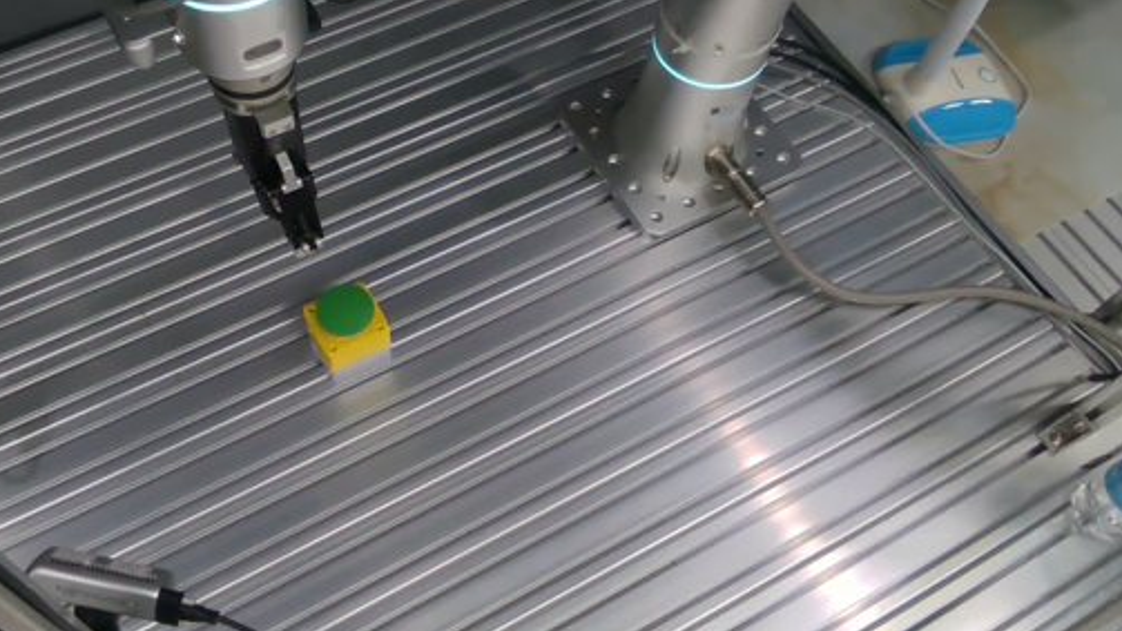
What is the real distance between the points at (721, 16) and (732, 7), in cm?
1.6
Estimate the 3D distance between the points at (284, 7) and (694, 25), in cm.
48.6
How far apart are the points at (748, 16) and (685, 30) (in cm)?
6.6
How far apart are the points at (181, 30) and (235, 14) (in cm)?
5.3
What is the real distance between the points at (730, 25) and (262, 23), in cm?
51.1
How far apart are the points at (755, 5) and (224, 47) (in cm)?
53.5
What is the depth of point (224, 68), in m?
0.734
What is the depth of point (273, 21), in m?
0.708
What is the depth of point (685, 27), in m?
1.036
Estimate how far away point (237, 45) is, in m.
0.713
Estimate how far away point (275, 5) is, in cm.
70.0
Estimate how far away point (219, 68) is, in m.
0.736
